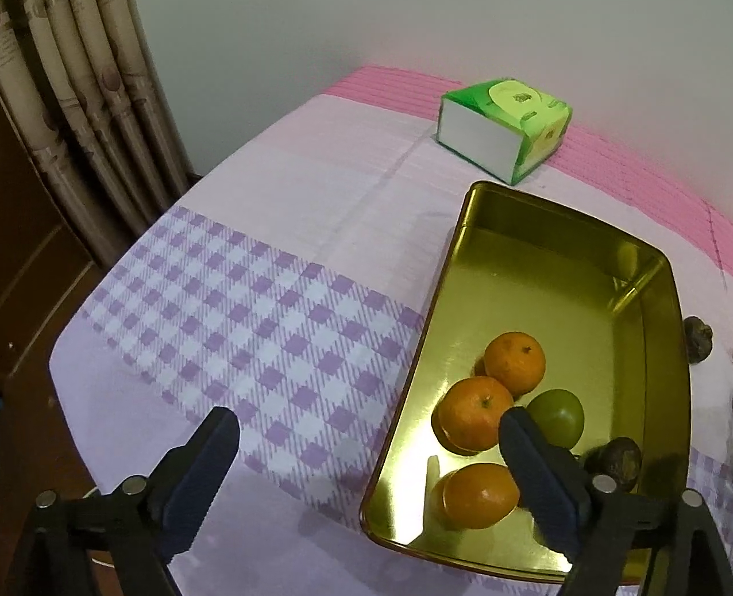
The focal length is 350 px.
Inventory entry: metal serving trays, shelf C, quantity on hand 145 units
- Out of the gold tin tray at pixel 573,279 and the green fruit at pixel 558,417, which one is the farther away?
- The gold tin tray.
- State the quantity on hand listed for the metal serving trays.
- 145 units
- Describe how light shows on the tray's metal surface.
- Shiny, with bright reflections
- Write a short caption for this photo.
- Fruit in a gold tray
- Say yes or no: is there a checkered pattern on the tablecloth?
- Yes
